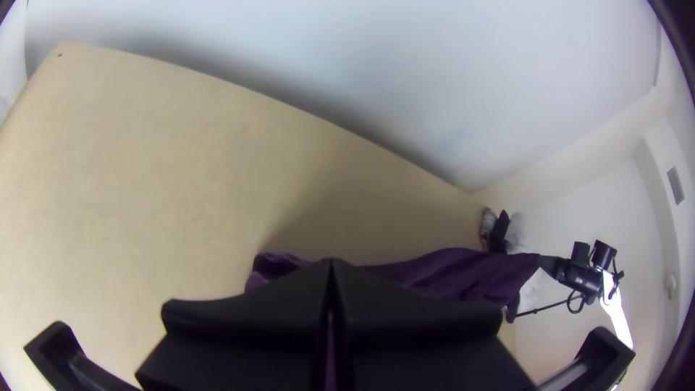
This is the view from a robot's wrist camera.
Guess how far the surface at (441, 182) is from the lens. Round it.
About 54 cm.
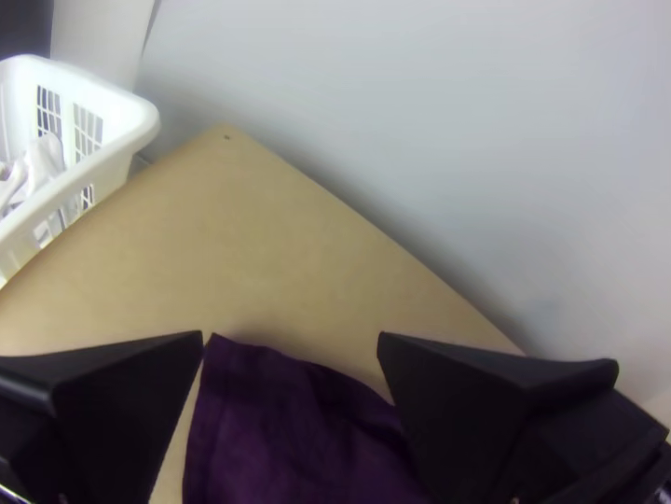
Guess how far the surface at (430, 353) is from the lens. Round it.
About 8 cm.
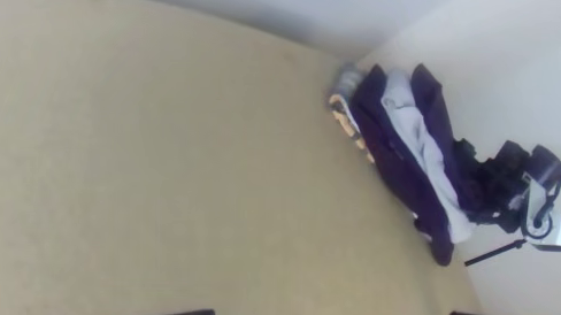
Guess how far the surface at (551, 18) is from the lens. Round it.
About 118 cm.
